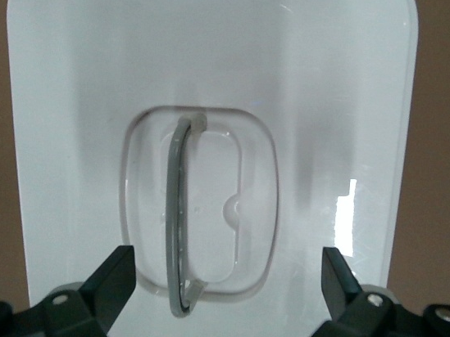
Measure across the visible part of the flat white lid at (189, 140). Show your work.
Physical span ≈ 23.6 cm
Edge pixels: (15, 140), (406, 140)
Span in the image = 406 - 15 = 391 px
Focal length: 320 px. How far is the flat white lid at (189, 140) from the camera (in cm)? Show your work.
Depth = focal length × physical span / span in the image = 320 × 23.6 / 391 = 19.3 cm
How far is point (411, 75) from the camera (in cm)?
17.3
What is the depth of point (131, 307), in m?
0.213
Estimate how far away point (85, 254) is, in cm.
20.8
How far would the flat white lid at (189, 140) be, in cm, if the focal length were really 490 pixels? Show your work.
Depth = focal length × physical span / span in the image = 490 × 23.6 / 391 = 29.6 cm
